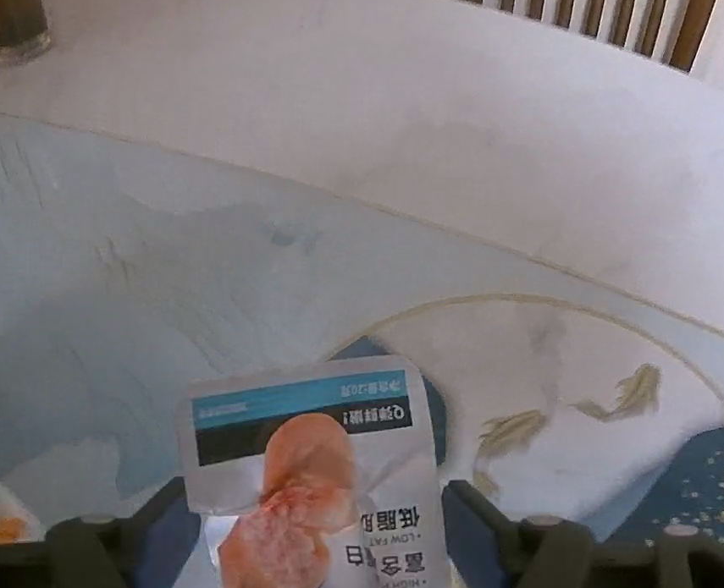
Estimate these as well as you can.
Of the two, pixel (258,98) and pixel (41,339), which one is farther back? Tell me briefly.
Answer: I'd go with pixel (258,98).
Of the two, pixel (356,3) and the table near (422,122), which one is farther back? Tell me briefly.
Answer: I'd go with pixel (356,3).
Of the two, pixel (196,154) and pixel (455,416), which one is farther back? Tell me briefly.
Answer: I'd go with pixel (196,154).
